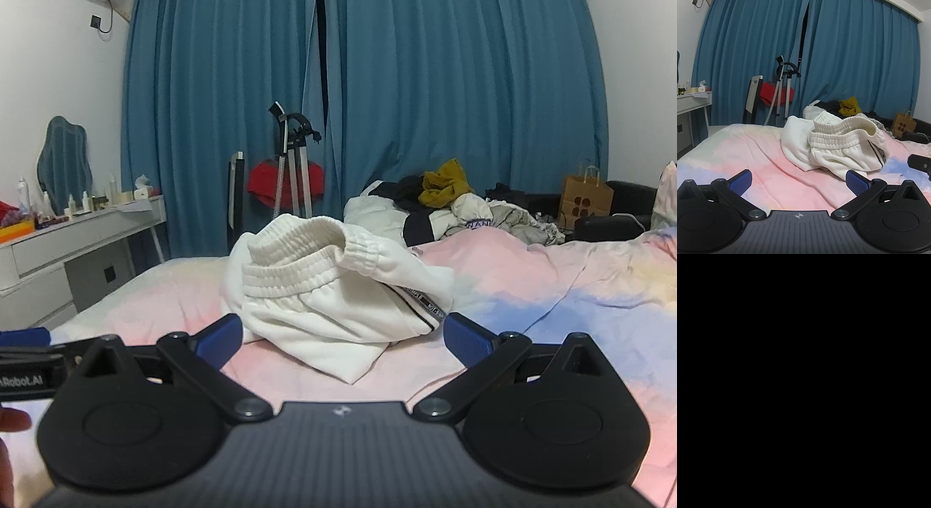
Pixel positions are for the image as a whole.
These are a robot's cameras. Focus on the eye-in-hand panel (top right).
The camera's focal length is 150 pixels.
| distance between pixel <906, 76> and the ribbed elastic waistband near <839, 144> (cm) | 205 |
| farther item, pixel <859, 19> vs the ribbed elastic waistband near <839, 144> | pixel <859, 19> |
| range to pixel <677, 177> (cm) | 23 |
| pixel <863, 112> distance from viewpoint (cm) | 172 |
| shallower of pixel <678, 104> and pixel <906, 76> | pixel <678, 104> |
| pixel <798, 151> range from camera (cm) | 47 |
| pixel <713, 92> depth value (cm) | 157 |
